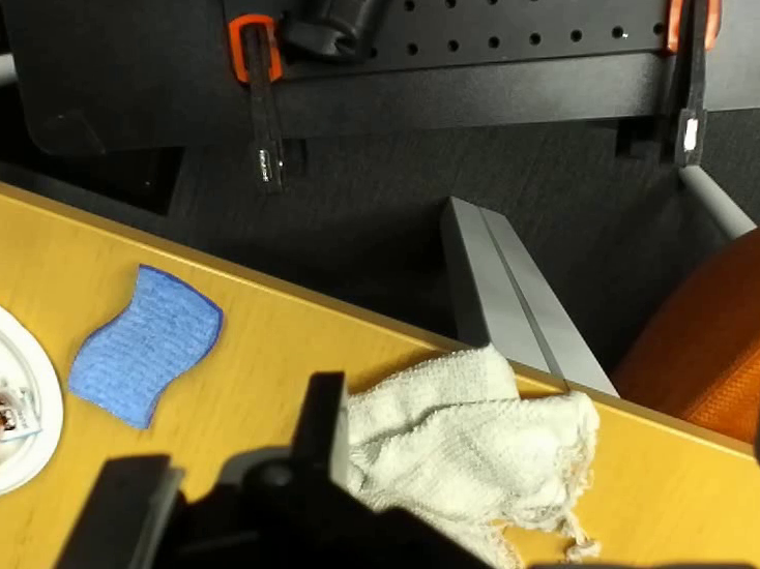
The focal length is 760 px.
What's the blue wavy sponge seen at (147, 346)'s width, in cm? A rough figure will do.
6 cm
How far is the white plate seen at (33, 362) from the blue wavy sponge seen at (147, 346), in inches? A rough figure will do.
3 in
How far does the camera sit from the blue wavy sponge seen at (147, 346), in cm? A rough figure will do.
54 cm
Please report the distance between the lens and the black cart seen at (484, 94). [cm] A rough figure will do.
49 cm
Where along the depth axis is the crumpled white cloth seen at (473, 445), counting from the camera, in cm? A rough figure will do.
54 cm
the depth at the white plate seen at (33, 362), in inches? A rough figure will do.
22 in
